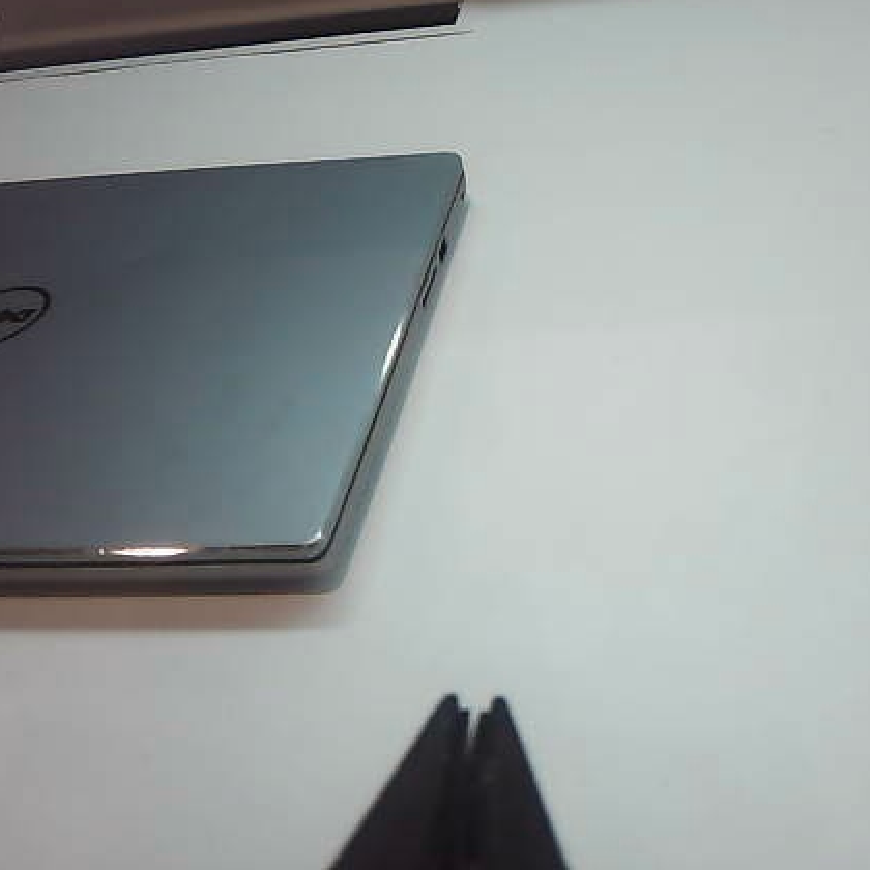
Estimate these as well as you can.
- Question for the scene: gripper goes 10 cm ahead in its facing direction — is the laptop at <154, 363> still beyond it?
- Yes.
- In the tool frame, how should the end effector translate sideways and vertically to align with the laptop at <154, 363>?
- The gripper should go 0.136 m left and 0.085 m down.
